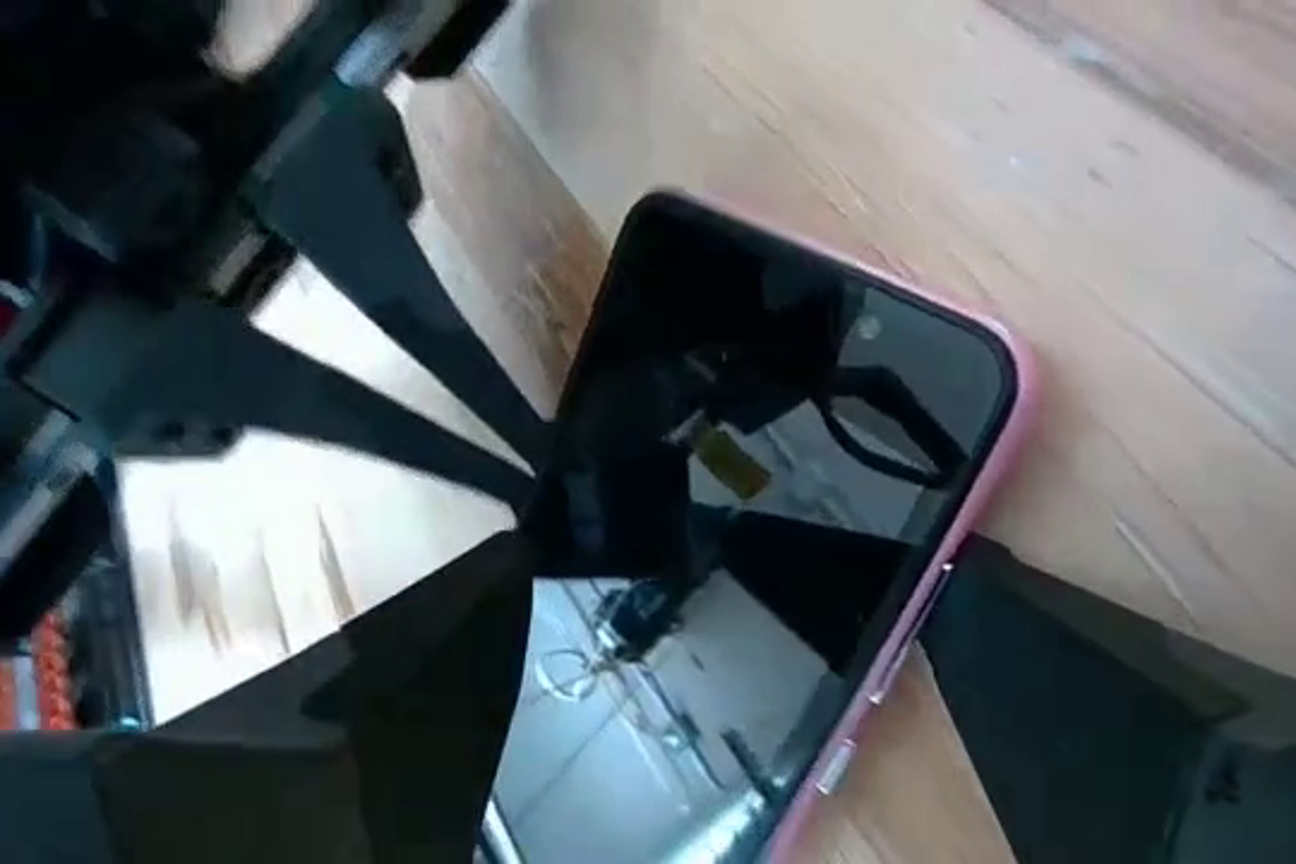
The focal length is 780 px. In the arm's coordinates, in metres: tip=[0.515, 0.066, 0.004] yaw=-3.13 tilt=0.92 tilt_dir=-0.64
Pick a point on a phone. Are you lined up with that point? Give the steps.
Phone: at (790, 423)
Spot straight below the gripper: (774, 567)
Gap right in the image ≈ 0.003 m
Gap up in the image ≈ 0.021 m
Image right, in the arm's axes = (cos(yaw), sin(yaw)) = (cos(-3.13), sin(-3.13)) = (-1.000, -0.012)
Image up, in the arm's axes = (-sin(yaw), cos(yaw)) = (0.012, -1.000)
Move = gap right · image right + gap up · image up = 0.003 · (-1.000, -0.012) + 0.021 · (0.012, -1.000) = (-0.003, -0.021) m
Goal = tip + move = (0.515, 0.066) + (-0.003, -0.021) = (0.512, 0.045) m
Length of the move = √((-0.003)² + (-0.021)²) = 0.021 m
Lined up (within 0.02 m)? 0.021 ≥ 0.02, so no
